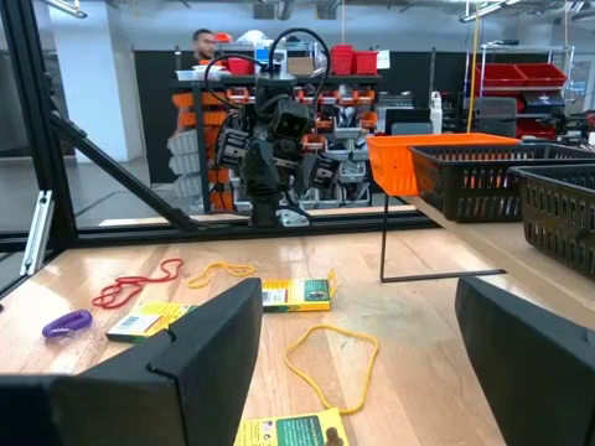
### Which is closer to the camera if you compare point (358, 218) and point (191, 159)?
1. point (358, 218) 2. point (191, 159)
1

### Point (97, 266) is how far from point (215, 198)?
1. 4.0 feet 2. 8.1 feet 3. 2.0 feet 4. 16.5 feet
2

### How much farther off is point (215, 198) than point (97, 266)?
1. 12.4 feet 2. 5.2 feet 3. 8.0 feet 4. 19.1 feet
3

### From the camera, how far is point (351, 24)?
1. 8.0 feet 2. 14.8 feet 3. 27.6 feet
2

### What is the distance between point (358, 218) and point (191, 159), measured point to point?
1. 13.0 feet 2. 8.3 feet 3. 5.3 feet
2

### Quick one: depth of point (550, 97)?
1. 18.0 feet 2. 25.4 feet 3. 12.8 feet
3

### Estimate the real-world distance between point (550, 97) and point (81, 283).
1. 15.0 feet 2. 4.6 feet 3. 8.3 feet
1

